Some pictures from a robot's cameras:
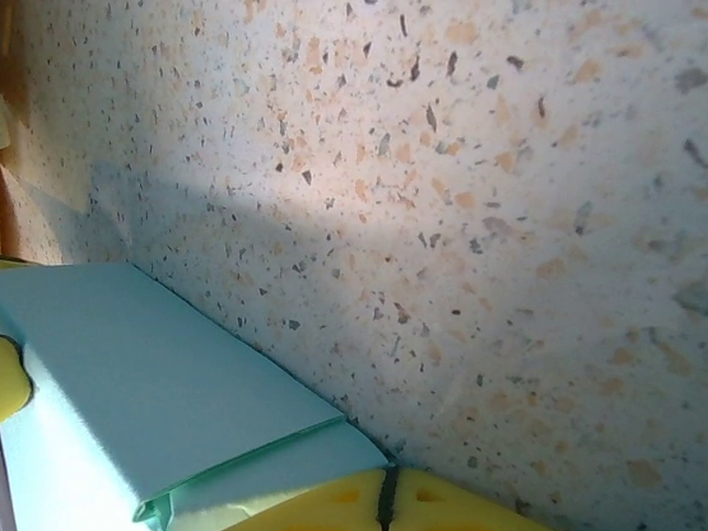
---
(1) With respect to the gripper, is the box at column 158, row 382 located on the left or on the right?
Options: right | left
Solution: left
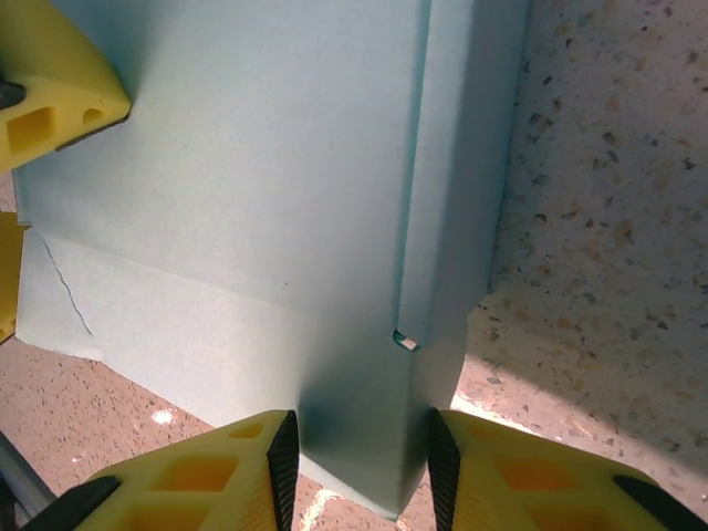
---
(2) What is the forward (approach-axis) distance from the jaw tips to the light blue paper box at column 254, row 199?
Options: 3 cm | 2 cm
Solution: 2 cm
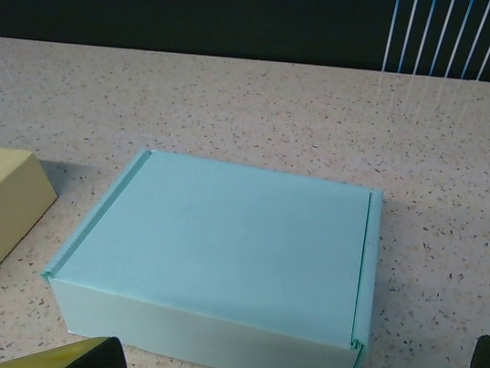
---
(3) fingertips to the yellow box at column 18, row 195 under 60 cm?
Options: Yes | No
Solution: Yes
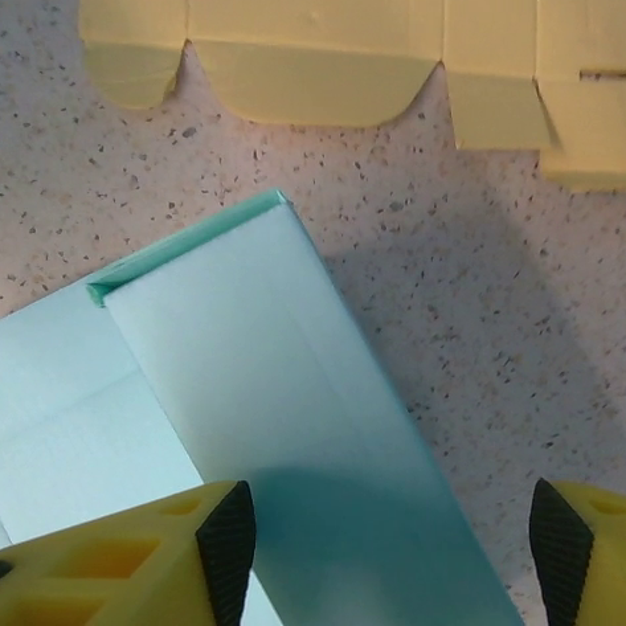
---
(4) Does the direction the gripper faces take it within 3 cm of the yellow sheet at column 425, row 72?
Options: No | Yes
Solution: No
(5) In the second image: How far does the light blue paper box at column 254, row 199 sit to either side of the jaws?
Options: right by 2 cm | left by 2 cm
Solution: left by 2 cm
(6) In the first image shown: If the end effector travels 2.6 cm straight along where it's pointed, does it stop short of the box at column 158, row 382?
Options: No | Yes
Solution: No
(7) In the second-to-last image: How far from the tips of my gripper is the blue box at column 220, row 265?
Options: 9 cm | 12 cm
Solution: 9 cm
